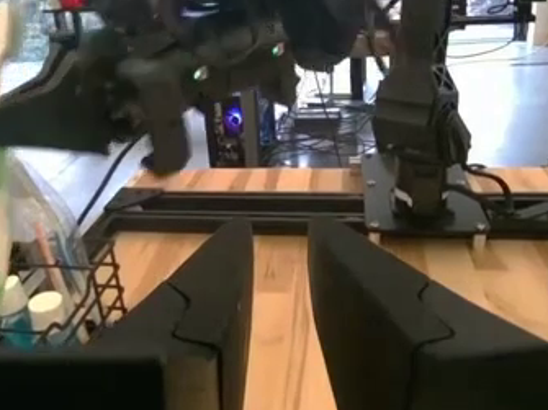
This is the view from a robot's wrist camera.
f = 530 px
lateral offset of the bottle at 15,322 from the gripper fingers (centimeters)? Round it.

left: 16 centimeters

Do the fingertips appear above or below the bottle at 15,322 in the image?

above

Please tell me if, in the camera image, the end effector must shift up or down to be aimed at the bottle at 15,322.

down

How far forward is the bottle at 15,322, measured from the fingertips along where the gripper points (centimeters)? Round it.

20 centimeters

